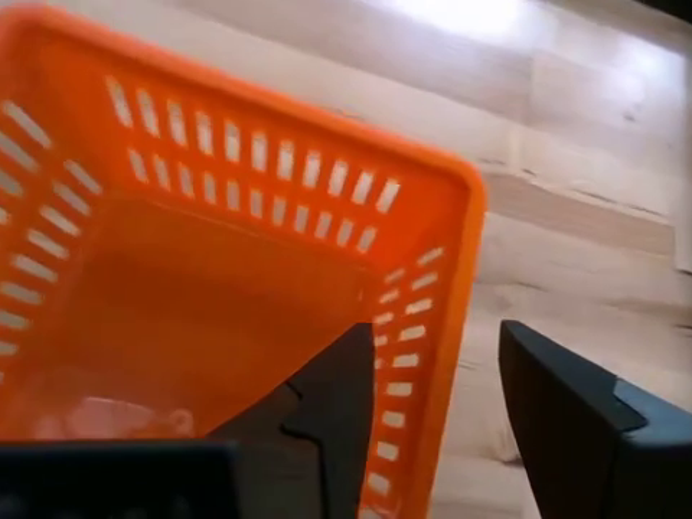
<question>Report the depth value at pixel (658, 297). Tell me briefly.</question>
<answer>Pixel (658, 297) sits about 17.5 cm away.</answer>
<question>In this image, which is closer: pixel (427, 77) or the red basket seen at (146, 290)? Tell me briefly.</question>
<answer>The nearer one is the red basket seen at (146, 290).</answer>
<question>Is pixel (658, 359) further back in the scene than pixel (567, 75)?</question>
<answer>Nope</answer>
